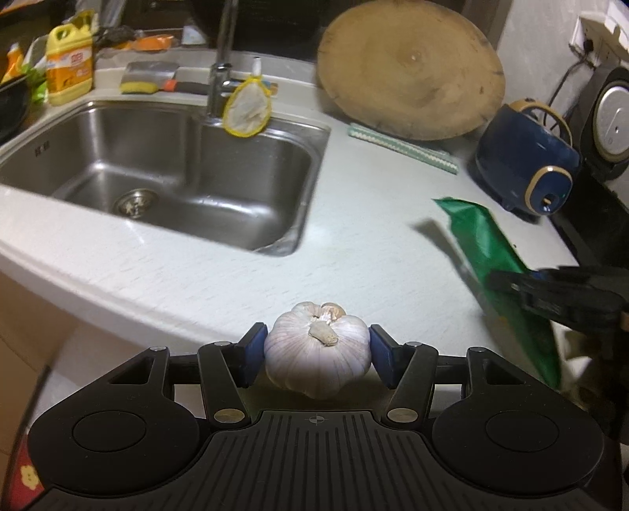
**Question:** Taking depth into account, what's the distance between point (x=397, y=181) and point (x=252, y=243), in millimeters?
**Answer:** 295 mm

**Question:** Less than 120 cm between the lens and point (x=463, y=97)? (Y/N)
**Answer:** Y

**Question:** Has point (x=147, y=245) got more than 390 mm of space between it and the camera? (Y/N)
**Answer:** N

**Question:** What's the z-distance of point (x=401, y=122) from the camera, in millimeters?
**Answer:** 533 mm

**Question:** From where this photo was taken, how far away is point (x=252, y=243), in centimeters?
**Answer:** 56.6 cm

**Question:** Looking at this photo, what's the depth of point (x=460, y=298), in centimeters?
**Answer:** 28.0 cm

